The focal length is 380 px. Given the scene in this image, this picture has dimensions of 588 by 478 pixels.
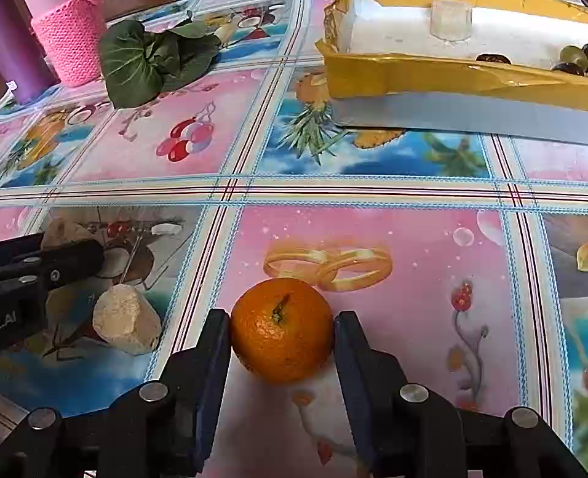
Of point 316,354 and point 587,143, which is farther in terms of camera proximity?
point 587,143

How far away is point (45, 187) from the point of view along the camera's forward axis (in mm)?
240

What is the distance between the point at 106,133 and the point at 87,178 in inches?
2.24

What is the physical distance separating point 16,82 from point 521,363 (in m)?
0.56

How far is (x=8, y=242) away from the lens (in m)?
0.15

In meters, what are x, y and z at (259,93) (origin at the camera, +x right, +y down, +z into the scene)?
(-0.024, -0.103, 0.254)

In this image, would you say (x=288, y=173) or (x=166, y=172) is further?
(x=166, y=172)

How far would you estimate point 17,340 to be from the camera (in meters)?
0.09

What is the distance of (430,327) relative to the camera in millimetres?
134

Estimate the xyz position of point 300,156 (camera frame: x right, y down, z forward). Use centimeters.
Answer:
(0.4, -4.5, 20.3)

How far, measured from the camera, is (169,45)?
284 mm

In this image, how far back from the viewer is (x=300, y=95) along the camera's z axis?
0.24 m

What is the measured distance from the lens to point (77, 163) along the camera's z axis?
0.814 feet

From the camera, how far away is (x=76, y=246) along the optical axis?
0.16 metres

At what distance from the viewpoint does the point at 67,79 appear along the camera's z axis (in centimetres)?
34.8

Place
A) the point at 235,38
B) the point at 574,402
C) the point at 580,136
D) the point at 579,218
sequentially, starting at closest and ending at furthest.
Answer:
the point at 574,402, the point at 579,218, the point at 580,136, the point at 235,38

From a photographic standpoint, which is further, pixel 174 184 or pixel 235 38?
pixel 235 38

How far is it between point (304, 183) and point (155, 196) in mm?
87

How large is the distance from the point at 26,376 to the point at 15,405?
1.7 centimetres

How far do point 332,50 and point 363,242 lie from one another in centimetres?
10.1

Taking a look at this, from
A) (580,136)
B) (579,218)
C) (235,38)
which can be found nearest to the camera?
(579,218)

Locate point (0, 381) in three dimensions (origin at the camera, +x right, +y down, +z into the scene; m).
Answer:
(-0.155, 0.078, 0.145)

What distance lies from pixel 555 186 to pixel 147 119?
0.915 ft
